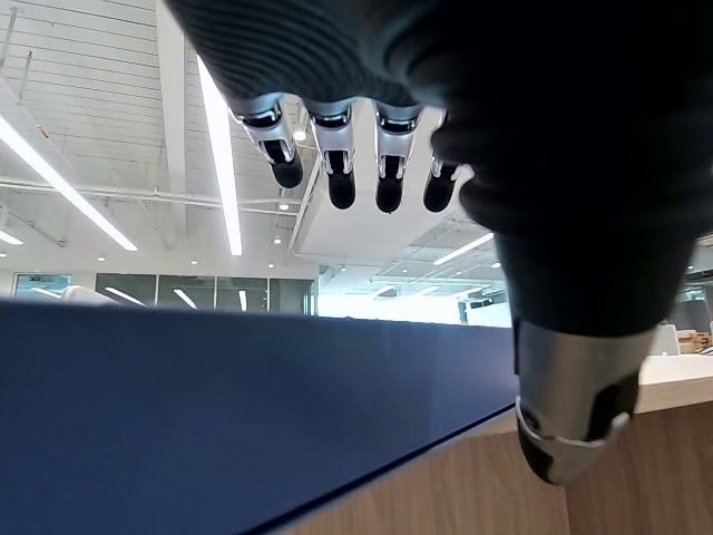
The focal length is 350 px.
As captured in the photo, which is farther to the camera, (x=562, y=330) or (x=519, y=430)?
(x=519, y=430)

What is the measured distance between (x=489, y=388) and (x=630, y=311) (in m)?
0.106

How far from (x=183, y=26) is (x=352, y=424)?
0.097m

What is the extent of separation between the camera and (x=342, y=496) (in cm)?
8.9

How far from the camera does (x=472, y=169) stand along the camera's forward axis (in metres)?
0.066

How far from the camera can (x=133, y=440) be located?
0.197 ft

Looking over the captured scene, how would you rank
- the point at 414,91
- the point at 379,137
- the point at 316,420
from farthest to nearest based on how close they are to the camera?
the point at 379,137 > the point at 316,420 > the point at 414,91

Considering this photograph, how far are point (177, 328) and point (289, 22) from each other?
2.43 inches

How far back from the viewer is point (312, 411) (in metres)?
0.085

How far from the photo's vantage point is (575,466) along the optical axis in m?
0.089

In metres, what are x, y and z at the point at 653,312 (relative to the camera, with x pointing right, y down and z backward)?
(0.054, 0.005, -0.065)

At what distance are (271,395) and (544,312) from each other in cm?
6.1

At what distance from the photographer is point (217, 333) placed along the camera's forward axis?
0.233 feet

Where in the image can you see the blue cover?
[223, 412]

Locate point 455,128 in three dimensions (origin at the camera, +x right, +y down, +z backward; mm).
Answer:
(16, -28, -63)

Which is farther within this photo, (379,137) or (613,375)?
(379,137)

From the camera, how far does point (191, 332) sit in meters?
0.070

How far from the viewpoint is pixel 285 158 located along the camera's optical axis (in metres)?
0.169
